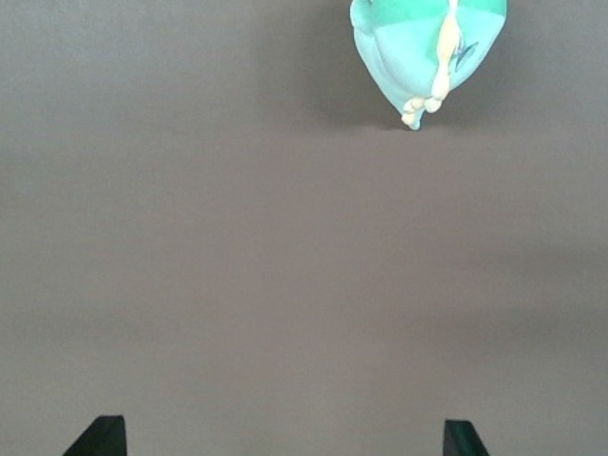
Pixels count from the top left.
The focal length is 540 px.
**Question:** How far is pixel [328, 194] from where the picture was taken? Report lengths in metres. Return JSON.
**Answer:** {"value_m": 0.602}

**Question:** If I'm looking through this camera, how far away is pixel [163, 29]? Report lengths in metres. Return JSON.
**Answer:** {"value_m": 0.572}

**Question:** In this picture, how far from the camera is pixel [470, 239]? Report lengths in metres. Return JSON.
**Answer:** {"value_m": 0.603}

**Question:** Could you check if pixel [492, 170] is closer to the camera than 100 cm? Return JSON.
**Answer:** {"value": true}

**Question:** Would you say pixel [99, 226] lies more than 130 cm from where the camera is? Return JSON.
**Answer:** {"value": false}

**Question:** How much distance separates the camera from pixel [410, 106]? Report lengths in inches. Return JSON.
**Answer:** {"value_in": 20.1}

